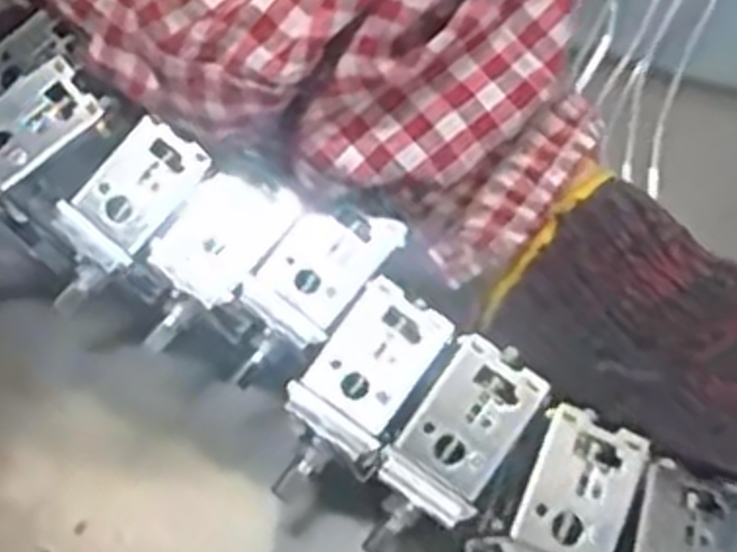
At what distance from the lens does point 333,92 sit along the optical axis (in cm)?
26.7

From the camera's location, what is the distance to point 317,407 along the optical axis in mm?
282

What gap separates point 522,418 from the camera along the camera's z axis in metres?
0.279

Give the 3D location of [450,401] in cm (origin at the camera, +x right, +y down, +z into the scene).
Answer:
(1.8, 2.8, 28.0)

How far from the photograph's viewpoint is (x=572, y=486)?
26.9 cm

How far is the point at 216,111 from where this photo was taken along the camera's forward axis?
27.3 cm

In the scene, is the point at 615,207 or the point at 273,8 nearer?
the point at 273,8

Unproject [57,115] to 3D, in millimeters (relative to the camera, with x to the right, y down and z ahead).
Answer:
(-77, -40, 299)

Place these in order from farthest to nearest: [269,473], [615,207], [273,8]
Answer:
[269,473] → [615,207] → [273,8]

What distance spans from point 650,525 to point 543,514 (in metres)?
0.023

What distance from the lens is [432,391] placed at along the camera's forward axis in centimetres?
28.0

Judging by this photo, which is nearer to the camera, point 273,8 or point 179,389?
point 273,8

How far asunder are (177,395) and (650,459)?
0.132m

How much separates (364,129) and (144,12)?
0.184 feet

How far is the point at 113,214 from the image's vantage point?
0.998 feet

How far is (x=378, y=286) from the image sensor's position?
289 millimetres

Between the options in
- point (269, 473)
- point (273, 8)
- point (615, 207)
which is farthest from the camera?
point (269, 473)

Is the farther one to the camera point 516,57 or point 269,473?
point 269,473

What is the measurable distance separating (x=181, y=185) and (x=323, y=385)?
6.4 centimetres

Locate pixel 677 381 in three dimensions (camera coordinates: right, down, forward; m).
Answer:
(0.065, 0.022, 0.265)

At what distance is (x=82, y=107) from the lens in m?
0.299

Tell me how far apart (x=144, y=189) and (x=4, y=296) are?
7.2 centimetres

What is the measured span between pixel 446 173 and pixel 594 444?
6.8 cm
